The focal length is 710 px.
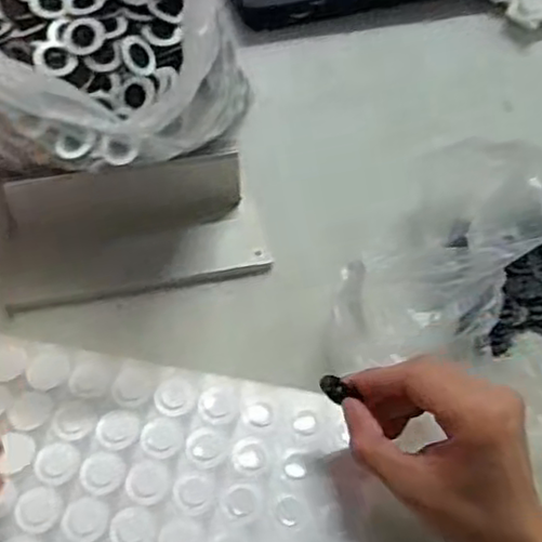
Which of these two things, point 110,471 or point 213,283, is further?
point 213,283

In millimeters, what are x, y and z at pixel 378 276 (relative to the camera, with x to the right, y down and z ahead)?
(73, 4, 488)

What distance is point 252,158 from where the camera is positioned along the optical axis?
0.61m

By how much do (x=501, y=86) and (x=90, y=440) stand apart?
48.9 cm

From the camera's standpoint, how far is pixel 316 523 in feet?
1.35

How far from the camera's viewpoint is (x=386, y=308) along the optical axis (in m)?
0.48

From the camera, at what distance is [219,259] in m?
0.55

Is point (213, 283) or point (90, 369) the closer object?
point (90, 369)

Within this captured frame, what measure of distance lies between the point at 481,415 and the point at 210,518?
16.7cm

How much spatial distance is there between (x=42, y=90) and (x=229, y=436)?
228 millimetres

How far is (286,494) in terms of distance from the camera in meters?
0.42

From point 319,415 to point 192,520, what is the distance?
10.0 cm

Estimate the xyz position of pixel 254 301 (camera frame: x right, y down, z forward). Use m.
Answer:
(-0.012, 0.022, 0.520)

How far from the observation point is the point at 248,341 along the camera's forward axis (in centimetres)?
50.5

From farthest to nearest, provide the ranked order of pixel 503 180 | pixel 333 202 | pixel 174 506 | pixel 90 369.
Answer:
1. pixel 333 202
2. pixel 503 180
3. pixel 90 369
4. pixel 174 506

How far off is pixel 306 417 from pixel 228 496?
6.9 centimetres

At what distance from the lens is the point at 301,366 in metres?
0.49

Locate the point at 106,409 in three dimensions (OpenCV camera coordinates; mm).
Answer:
(-104, 88, 451)

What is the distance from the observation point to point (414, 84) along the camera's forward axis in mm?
691

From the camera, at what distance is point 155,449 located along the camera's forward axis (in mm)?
435

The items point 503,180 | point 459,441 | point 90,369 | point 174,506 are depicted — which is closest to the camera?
point 459,441

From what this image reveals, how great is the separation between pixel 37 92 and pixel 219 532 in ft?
0.85
